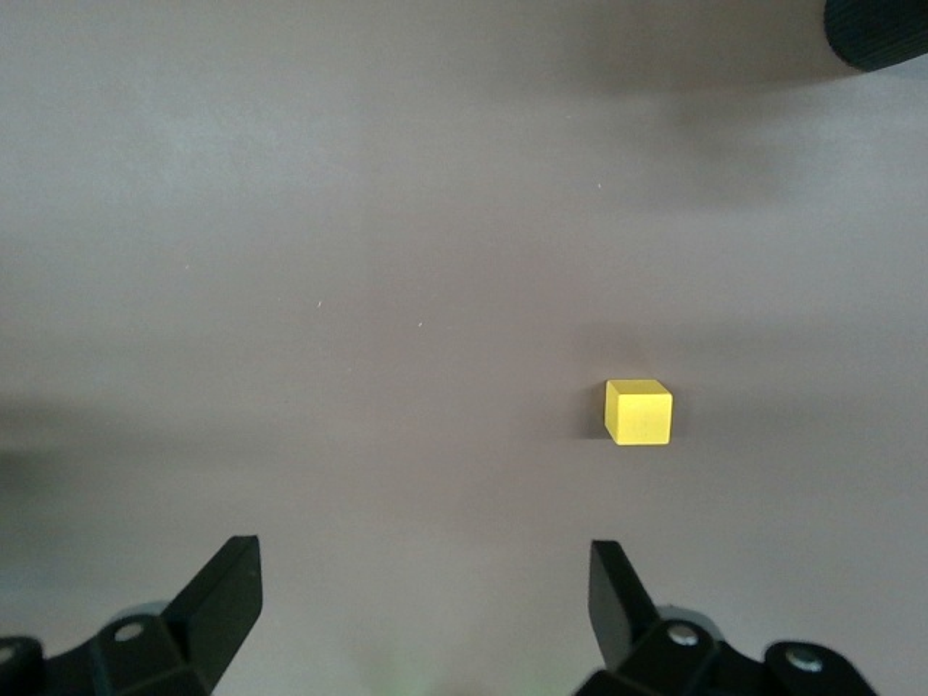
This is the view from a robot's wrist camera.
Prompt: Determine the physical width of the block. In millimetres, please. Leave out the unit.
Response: 60

